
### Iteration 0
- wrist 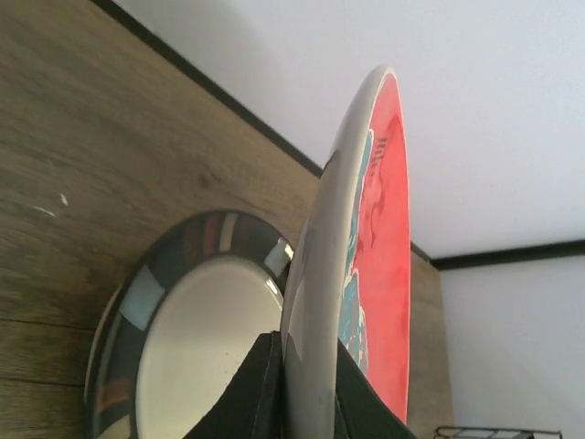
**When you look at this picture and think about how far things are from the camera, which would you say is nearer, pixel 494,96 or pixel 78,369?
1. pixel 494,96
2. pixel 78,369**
2.


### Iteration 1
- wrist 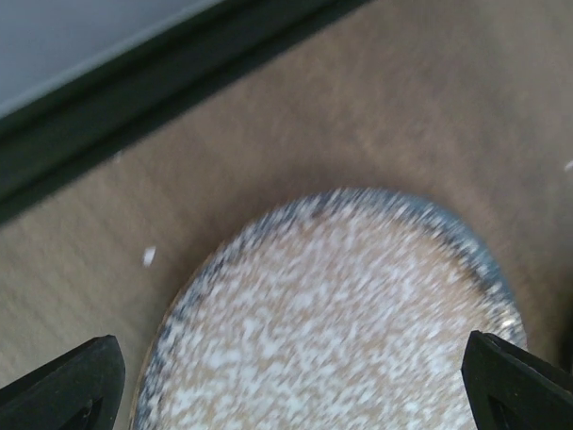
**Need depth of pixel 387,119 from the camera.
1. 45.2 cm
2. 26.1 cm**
2.

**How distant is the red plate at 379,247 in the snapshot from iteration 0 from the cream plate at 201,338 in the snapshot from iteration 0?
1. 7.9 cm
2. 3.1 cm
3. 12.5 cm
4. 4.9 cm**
3.

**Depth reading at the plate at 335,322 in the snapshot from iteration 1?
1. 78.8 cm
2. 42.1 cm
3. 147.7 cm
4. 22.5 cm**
4.

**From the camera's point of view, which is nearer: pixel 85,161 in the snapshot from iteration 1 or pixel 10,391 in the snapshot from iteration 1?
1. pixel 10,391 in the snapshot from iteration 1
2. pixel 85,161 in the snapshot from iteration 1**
1.

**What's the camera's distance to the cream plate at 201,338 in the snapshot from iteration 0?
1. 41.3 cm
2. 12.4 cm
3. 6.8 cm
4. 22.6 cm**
4.

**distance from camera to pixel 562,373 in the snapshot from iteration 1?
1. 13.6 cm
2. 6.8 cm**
2.

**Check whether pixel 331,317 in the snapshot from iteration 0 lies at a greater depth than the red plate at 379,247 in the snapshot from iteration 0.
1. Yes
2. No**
2.

